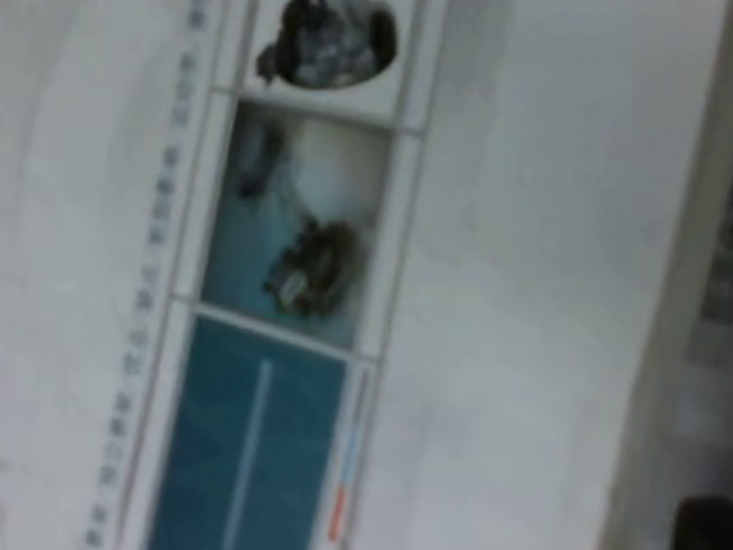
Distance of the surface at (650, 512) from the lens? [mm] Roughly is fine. 133
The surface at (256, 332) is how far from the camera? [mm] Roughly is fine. 132
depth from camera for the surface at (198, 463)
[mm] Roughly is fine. 136
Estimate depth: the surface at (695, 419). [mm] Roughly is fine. 131
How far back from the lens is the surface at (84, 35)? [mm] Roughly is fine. 143
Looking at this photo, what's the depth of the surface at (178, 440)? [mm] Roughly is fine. 137
